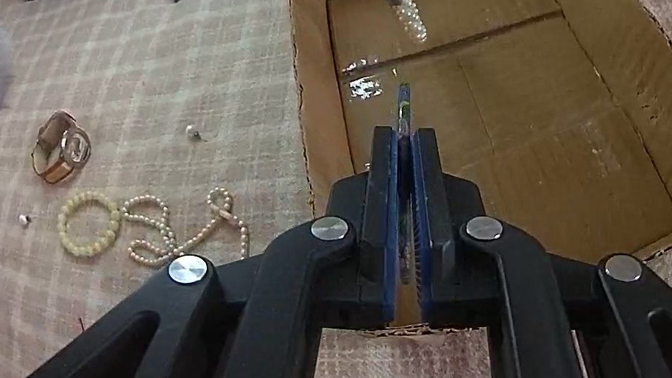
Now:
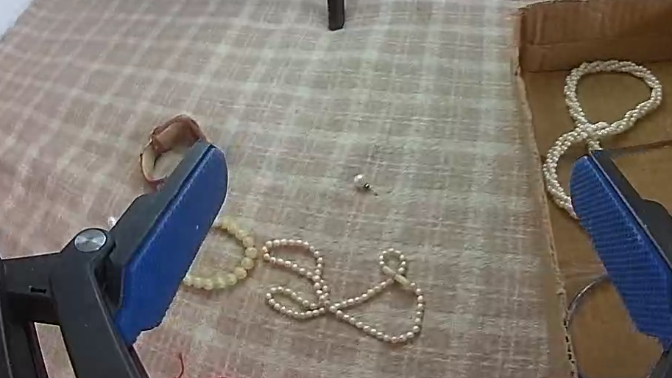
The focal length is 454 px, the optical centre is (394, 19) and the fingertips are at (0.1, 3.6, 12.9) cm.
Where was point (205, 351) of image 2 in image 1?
[96, 312]
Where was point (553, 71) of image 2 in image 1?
out of view
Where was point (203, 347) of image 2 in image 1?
[94, 308]
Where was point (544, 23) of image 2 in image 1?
out of view
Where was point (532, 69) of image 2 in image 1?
out of view
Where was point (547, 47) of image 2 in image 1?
out of view
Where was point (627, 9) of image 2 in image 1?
out of view
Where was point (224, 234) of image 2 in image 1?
[97, 204]
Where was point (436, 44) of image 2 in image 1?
out of view
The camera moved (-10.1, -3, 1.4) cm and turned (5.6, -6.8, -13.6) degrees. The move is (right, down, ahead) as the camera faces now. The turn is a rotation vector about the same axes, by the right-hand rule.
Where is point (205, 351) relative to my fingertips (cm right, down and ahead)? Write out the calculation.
Same point in image 1: (96, 312)
Lens distortion: too large to triangulate
Depth by eye: about 19.0 cm
Right of the camera: about -10.8 cm
Down from the camera: about 18.9 cm
Offset = (right, down, depth) - fingertips = (-10.8, 18.9, 19.0) - (0.1, 3.6, 12.9) = (-10.9, 15.3, 6.1) cm
Between the fingers? no
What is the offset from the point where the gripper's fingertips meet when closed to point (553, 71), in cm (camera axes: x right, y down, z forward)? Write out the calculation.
Same point in image 1: out of view, so can't triangulate
Depth by eye: about 32.6 cm
Right of the camera: about 11.9 cm
Down from the camera: about 3.9 cm
Offset = (right, down, depth) - fingertips = (11.9, 3.9, 32.6) - (0.1, 3.6, 12.9) = (11.8, 0.3, 19.7) cm
Between the fingers? no
